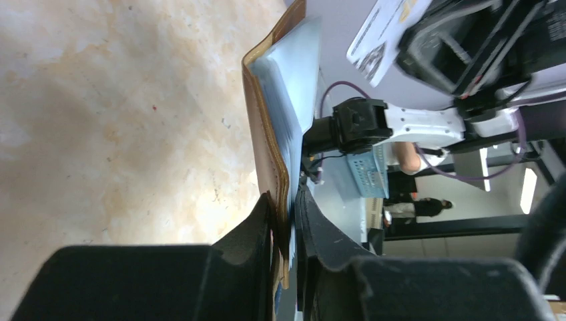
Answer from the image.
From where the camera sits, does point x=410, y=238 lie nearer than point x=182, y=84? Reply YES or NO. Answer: NO.
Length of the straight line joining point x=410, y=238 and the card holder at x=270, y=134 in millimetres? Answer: Close to 4899 millimetres.
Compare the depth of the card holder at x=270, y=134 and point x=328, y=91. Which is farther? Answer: Point x=328, y=91, by depth.
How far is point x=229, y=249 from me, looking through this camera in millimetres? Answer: Its depth is about 76 millimetres.
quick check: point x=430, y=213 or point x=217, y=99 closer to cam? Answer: point x=217, y=99
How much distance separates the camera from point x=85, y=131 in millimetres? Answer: Roughly 185 millimetres.
